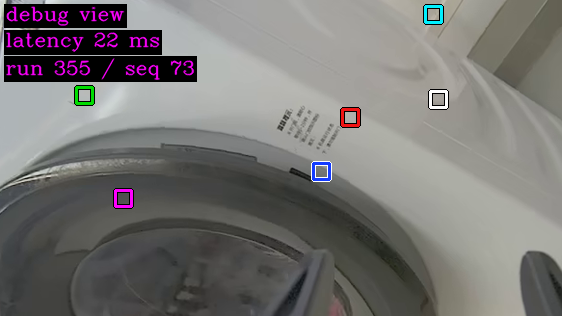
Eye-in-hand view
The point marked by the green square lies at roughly 44.1 centimeters from the camera.
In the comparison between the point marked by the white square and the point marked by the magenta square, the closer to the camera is the point marked by the magenta square.
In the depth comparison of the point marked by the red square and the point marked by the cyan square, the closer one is the point marked by the red square.
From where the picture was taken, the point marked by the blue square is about 43.4 centimeters away.
